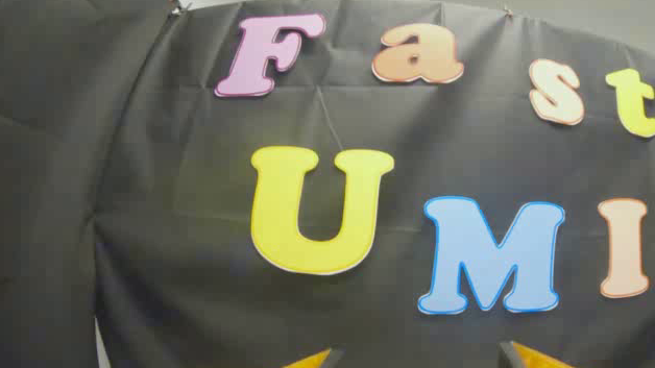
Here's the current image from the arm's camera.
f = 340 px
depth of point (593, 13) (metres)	1.314
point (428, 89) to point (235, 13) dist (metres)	0.744
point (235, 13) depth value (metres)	0.993
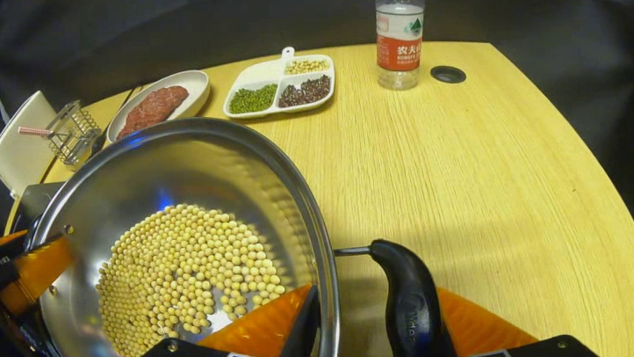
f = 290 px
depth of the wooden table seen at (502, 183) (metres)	0.217
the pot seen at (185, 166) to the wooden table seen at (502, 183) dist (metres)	0.279
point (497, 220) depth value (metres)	0.194
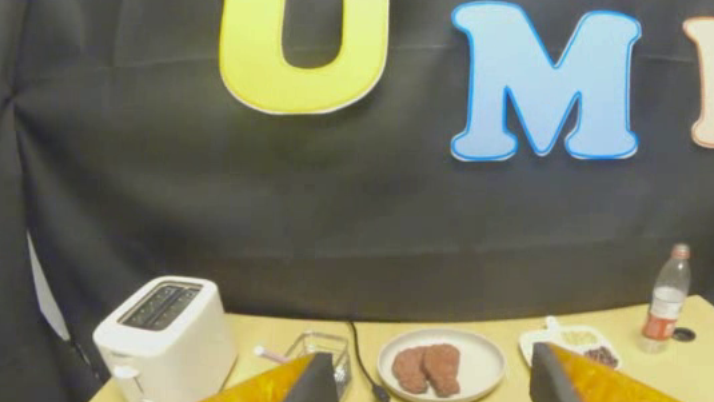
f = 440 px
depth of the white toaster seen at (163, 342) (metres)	0.523
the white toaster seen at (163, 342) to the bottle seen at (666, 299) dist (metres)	0.802
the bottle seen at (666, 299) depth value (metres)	0.576
